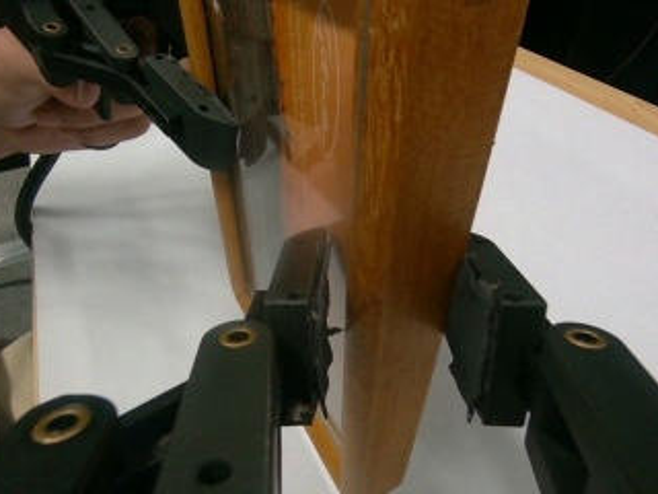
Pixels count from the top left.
What depth would a depth sensor at the camera report for the spot at pixel [529, 213]? Reply in plain English.
Close to 0.322m.
Are the camera and the spot at pixel [410, 145] separated by more than 0.088m? Yes or no?
No
Would you say the spot at pixel [62, 268] or the spot at pixel [521, 58] is farther from the camera? Reply in plain English.
My answer is the spot at pixel [521, 58].
